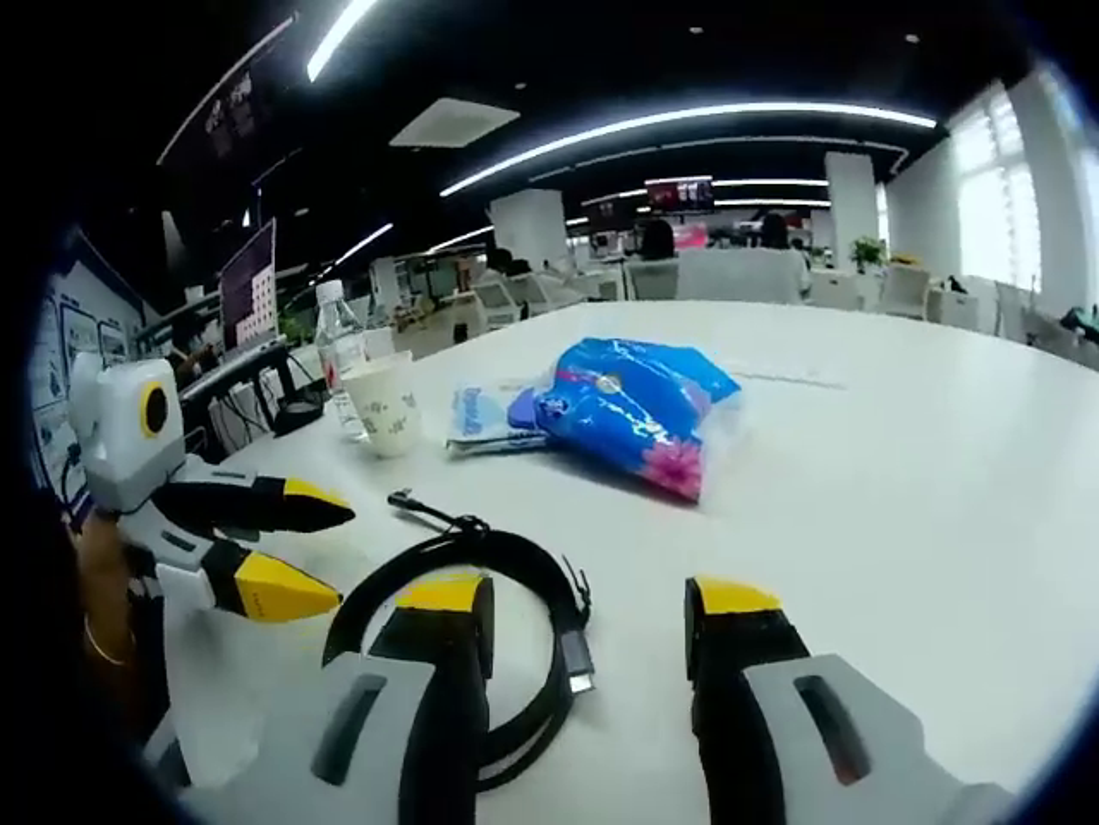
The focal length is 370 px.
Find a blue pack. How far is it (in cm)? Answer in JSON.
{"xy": [627, 403], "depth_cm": 23.1}
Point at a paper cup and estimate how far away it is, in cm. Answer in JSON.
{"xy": [380, 385], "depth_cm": 27.5}
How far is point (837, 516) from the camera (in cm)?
16.5
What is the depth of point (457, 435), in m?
0.287
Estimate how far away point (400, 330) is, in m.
4.864
